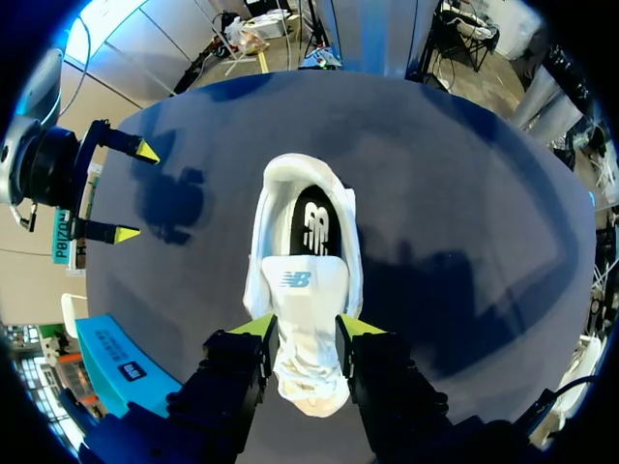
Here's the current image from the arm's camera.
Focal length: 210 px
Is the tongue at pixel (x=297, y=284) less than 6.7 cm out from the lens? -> No.
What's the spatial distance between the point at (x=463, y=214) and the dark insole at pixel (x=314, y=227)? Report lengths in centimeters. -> 19.9 cm.
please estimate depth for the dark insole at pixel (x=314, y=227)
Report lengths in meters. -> 0.207 m.
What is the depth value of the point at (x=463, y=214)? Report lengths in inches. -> 8.3 in.
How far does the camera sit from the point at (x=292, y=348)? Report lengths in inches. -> 6.2 in.
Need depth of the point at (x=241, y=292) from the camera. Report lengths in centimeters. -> 26.3 cm.
